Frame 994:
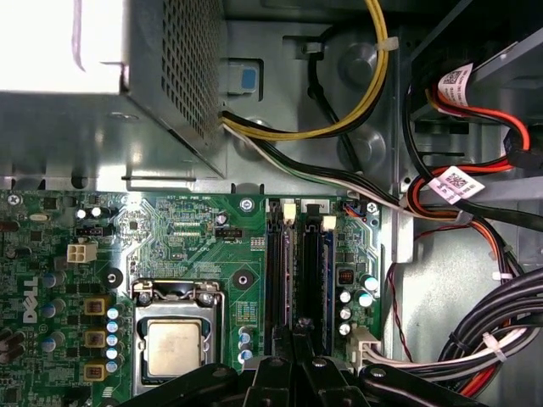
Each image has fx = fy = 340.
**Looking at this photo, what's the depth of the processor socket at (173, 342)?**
That's 0.188 metres.

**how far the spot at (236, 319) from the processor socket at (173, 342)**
Roughly 0.037 metres.

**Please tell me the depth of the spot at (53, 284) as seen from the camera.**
It's roughly 0.187 metres from the lens.

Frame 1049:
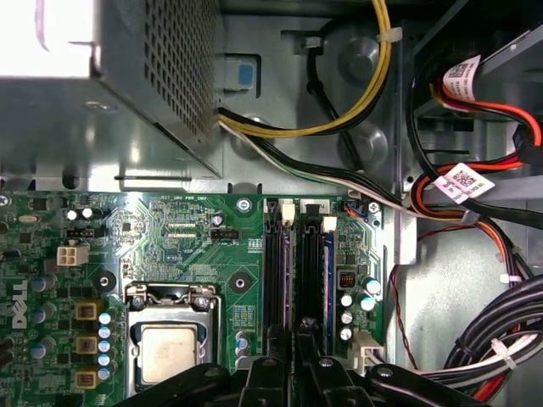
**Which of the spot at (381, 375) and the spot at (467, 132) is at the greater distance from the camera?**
the spot at (467, 132)

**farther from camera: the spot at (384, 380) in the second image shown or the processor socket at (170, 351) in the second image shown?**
It's the processor socket at (170, 351) in the second image shown.

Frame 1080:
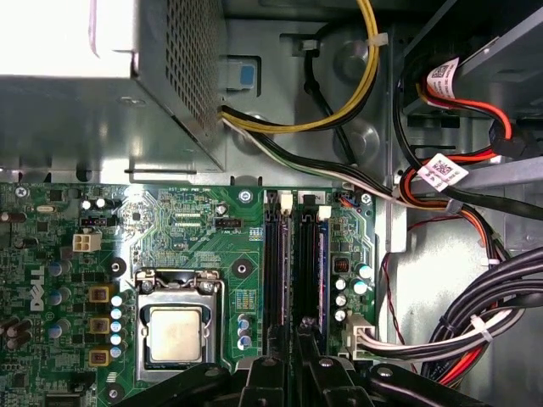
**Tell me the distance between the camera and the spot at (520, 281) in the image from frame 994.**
0.144 metres, roughly.

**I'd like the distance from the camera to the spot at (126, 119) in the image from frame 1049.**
Depth: 0.068 metres.

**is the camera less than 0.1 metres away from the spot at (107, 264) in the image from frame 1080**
No.

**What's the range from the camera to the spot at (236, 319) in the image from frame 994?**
I'd estimate 0.194 metres.

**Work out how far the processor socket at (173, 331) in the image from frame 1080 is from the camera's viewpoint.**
About 0.195 metres.

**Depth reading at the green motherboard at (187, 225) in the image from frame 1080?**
It's 0.202 metres away.

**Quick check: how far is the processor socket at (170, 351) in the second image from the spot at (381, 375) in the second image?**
0.126 metres

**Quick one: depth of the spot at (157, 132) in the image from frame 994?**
The depth is 0.081 metres.

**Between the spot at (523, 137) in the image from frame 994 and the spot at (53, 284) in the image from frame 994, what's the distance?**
roughly 0.235 metres

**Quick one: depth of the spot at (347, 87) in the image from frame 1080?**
0.216 metres or so.

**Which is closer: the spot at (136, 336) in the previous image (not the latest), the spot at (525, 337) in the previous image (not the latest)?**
The spot at (525, 337) in the previous image (not the latest) is in front.

